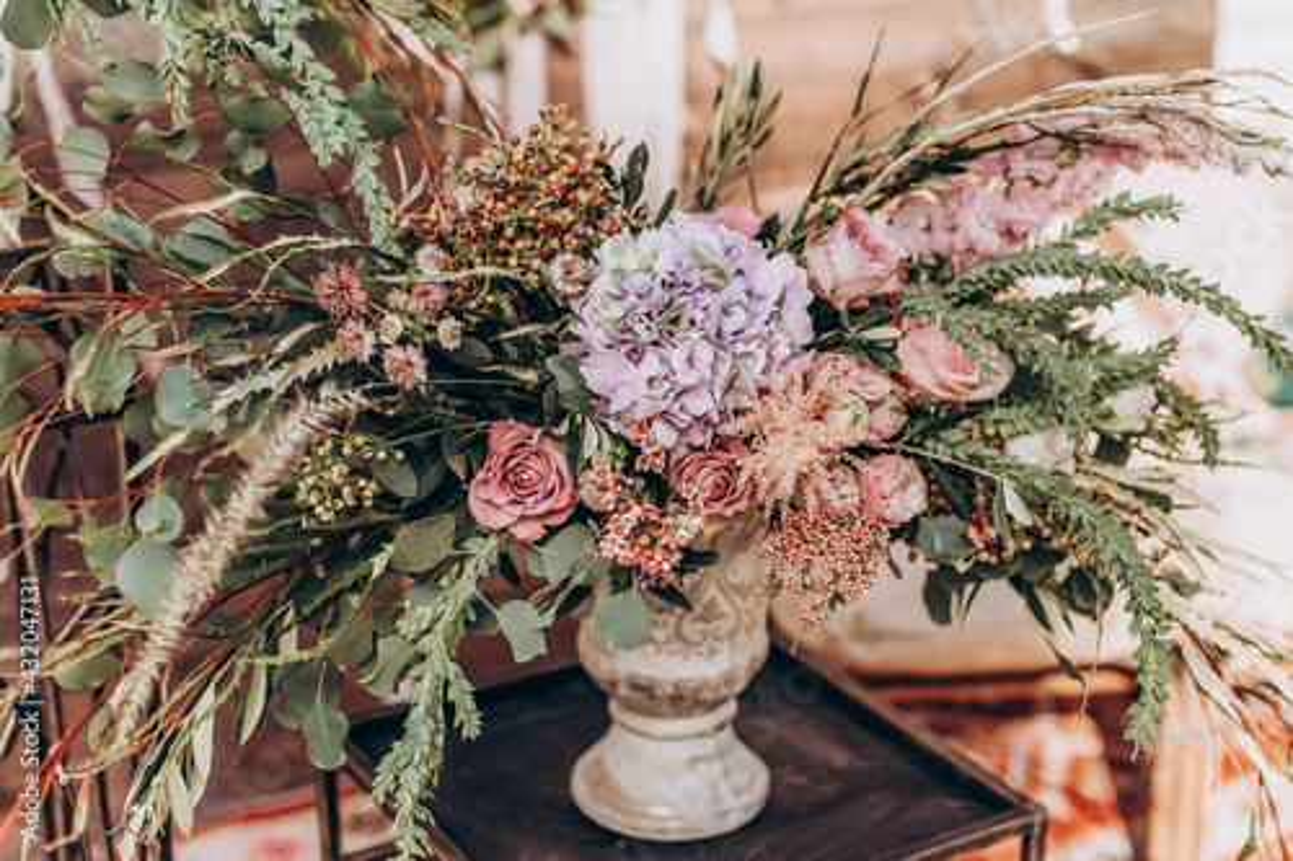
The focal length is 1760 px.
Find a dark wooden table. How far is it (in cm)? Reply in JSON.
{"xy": [782, 722], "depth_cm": 143.6}
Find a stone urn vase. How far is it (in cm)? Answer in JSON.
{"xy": [681, 707], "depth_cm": 123.8}
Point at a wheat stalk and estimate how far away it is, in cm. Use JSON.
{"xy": [223, 549], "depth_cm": 103.7}
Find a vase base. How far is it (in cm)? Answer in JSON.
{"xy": [671, 784], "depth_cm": 124.9}
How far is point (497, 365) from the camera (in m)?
1.11
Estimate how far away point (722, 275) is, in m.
1.06
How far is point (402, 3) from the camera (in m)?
1.21
